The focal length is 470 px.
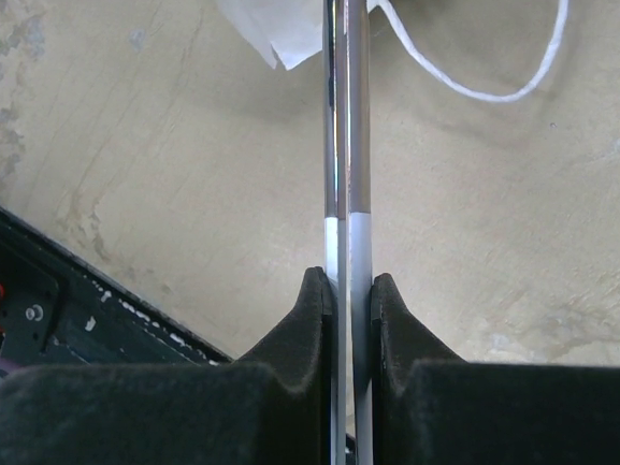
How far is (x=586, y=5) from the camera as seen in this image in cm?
22.4

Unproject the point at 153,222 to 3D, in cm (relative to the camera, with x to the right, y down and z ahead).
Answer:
(-11.6, -0.7, 36.0)

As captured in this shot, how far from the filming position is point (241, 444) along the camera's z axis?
33 millimetres

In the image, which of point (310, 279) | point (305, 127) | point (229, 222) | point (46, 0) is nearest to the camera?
point (310, 279)

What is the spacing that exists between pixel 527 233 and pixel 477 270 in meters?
0.034

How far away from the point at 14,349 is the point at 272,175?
11.11 inches

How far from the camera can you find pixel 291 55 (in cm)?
25.3

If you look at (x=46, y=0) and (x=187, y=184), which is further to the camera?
(x=46, y=0)

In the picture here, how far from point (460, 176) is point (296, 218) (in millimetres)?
109

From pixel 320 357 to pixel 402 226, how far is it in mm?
202

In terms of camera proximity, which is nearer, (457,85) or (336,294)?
(336,294)

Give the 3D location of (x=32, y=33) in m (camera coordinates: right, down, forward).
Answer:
(-0.227, -0.164, 0.404)

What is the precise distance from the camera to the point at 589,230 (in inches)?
9.05

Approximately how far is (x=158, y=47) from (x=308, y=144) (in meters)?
0.143

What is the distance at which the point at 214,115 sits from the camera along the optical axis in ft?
1.082

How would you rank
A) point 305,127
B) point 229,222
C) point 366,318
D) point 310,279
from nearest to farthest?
point 366,318 → point 310,279 → point 305,127 → point 229,222

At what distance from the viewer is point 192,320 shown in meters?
0.350

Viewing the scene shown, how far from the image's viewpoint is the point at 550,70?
0.234m

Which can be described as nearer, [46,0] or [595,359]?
[595,359]

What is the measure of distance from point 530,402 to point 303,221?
0.900ft

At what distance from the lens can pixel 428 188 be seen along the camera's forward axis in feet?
0.876

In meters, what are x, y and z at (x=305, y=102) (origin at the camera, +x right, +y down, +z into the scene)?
(-0.002, -0.083, 0.299)

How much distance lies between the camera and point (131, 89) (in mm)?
362
